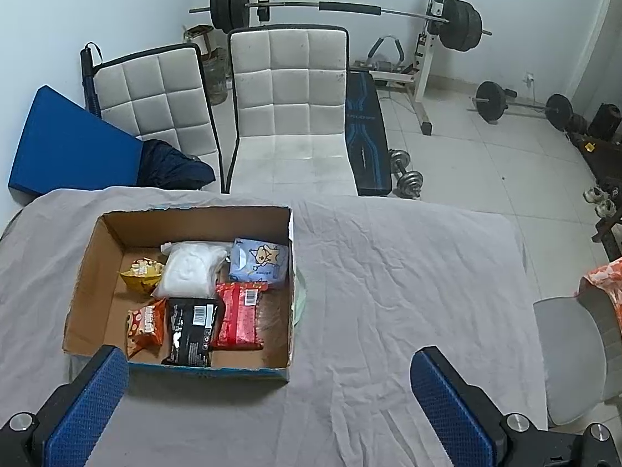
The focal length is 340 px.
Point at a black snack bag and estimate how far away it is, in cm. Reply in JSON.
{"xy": [192, 318], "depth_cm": 52.6}
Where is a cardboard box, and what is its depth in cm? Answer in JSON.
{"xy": [124, 237], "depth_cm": 60.7}
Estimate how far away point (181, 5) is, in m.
1.579
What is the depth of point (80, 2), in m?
0.774
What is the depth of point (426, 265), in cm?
58.0
